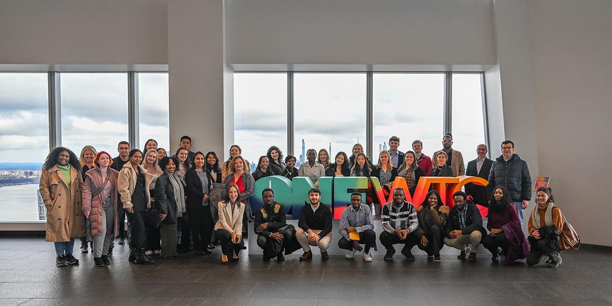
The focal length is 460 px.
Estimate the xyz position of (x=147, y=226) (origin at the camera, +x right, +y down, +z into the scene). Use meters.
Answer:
(-2.58, 1.20, 7.45)

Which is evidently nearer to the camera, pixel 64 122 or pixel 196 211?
pixel 196 211

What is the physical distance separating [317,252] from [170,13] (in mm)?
5771

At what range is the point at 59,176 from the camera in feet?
22.4

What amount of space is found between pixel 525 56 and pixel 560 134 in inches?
69.4

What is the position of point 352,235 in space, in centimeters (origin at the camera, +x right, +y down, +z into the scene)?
(73, 131, 721)

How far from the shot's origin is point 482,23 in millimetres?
9719

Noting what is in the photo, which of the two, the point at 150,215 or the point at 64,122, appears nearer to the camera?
the point at 150,215

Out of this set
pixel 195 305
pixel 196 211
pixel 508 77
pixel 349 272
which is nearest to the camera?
pixel 195 305

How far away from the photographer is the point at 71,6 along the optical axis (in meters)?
9.73

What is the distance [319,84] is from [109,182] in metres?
5.33

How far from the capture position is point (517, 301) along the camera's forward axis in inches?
194

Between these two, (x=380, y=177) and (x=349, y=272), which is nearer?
(x=349, y=272)

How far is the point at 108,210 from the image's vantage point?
272 inches

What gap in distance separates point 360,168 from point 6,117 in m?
8.30

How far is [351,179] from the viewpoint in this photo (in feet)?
25.6

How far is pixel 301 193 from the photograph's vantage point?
783cm

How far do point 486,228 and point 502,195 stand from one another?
2.77 ft

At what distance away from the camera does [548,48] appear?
8.98 m

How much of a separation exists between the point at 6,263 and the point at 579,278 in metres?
8.37

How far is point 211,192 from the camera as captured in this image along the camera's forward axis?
762cm

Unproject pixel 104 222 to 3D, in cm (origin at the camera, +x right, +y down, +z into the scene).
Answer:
(-302, 104, 683)

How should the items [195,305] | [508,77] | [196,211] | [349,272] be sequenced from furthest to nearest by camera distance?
[508,77], [196,211], [349,272], [195,305]
